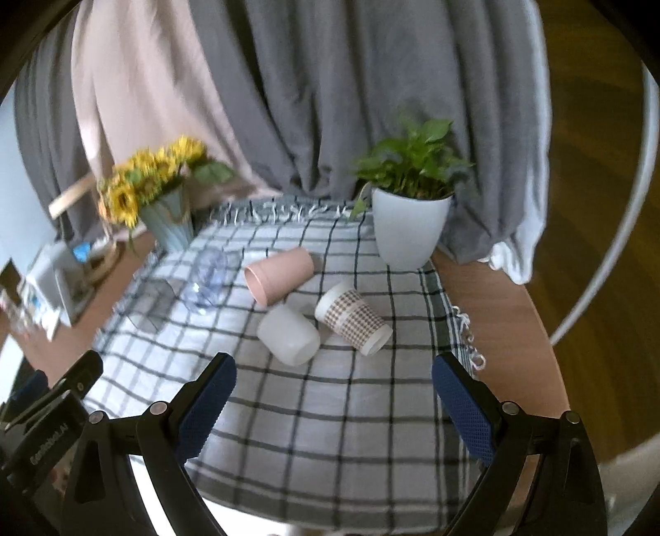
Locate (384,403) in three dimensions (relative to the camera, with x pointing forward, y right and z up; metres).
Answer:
(0.287, 0.063, -0.150)

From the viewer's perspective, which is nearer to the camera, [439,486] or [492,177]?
[439,486]

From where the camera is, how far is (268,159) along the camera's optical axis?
517 mm

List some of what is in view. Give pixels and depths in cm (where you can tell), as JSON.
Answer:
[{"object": "white pot", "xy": [408, 231], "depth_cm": 39.1}, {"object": "sunflower vase", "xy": [169, 223], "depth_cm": 49.0}, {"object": "clear bluish plastic cup", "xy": [208, 278]}, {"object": "patterned paper cup", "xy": [353, 320], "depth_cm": 32.1}, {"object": "pink cup", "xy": [281, 274], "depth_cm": 39.2}, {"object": "frosted white cup", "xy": [289, 336], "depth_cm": 30.4}]

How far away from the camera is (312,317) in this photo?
0.395 metres

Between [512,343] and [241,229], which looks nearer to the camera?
[512,343]

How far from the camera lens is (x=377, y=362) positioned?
33.1 cm

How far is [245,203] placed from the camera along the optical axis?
1.995 ft

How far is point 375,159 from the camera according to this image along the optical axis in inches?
14.03

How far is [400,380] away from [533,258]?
0.362m

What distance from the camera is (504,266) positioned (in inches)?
17.55

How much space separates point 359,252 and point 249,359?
0.292 m

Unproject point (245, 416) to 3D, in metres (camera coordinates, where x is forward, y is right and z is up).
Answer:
(0.280, -0.113, -0.170)

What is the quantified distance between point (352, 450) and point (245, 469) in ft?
0.426

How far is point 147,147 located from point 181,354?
0.538 meters

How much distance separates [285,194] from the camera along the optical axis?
0.615 metres

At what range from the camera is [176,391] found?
0.299 m

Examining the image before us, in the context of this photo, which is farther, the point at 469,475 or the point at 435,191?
the point at 435,191
